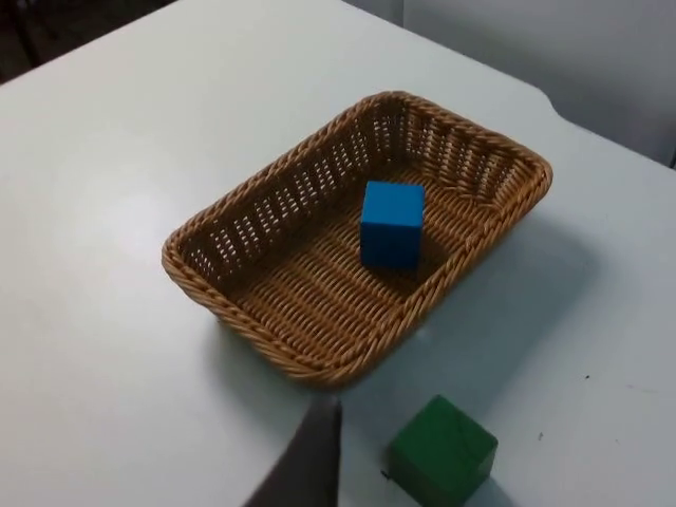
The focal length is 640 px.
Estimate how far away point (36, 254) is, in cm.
59.3
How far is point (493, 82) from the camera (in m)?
0.748
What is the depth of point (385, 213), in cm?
52.0
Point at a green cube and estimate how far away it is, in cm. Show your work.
Pixel: (443, 453)
Opposite edges: (403, 427), (478, 487)
Span in the image = √((478 - 403)² + (487 - 427)²) = 96 px
True span ≈ 6.6 cm
Depth = focal length · true span / span in the image = 640 · 6.6 / 96 = 44.0 cm
